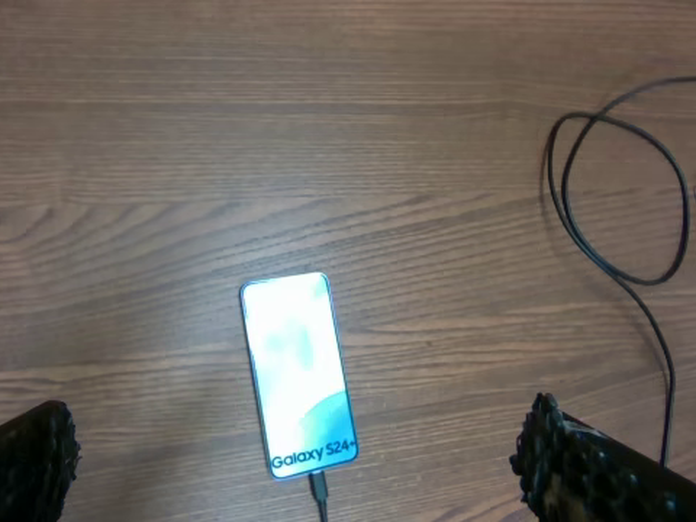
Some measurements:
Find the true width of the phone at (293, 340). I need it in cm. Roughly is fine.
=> roughly 7 centimeters
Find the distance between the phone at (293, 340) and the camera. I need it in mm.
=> roughly 389 millimeters
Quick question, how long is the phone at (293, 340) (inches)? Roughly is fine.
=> roughly 6 inches
